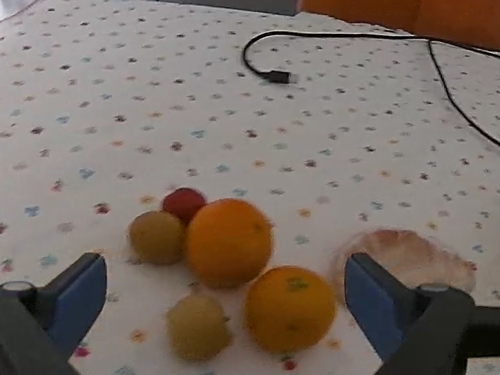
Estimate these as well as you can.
* **the small olive-yellow round fruit near x=155, y=235 measured width:** 2.6 centimeters
* **the small olive-yellow round fruit near x=155, y=235 depth value:** 23.6 centimeters
